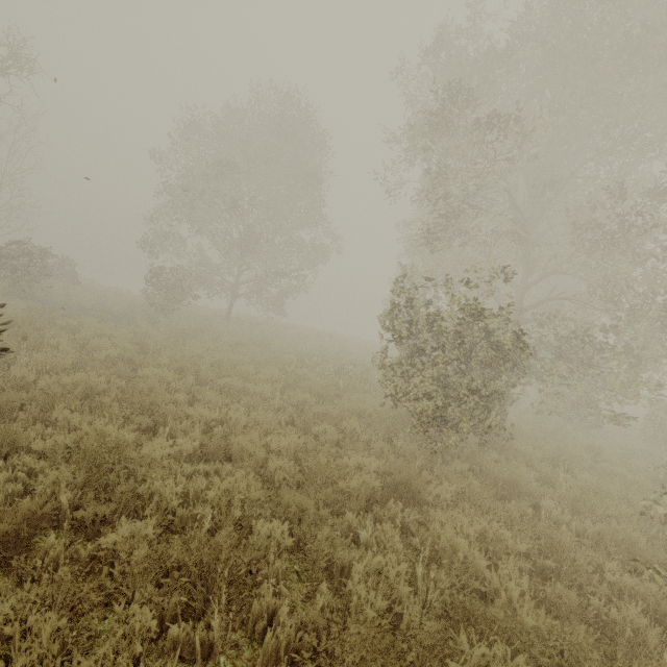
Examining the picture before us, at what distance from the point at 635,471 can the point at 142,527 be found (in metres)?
12.1

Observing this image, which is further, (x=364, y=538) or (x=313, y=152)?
(x=313, y=152)

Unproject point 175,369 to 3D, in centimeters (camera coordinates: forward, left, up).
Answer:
(858, 406, -92)

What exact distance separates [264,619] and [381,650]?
110cm

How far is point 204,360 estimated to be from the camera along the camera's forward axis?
35.7ft

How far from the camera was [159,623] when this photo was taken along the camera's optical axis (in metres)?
2.65

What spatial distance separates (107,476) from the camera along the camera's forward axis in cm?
397

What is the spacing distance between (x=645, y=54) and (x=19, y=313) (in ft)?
69.6

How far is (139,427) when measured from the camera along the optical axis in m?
5.65

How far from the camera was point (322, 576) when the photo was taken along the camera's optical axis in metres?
3.60

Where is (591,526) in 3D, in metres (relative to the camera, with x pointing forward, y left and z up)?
(5.11, -3.95, -2.96)

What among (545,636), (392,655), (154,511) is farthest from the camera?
(154,511)

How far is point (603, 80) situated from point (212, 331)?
18233mm

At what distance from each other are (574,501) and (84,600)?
700 centimetres

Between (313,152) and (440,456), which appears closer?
(440,456)

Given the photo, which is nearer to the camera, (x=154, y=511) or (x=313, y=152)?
(x=154, y=511)

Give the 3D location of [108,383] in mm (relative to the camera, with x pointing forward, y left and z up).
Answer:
(7297, 4914, -1083)

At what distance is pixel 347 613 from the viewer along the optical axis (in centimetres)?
302

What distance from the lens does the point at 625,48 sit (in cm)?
1037

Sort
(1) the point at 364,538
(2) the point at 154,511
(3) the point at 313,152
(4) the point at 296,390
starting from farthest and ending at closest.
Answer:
(3) the point at 313,152 > (4) the point at 296,390 > (1) the point at 364,538 > (2) the point at 154,511

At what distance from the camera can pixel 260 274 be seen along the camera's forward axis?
27.7 m

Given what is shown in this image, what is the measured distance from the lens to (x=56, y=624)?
88.9 inches

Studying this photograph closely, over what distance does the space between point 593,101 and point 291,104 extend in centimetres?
1483
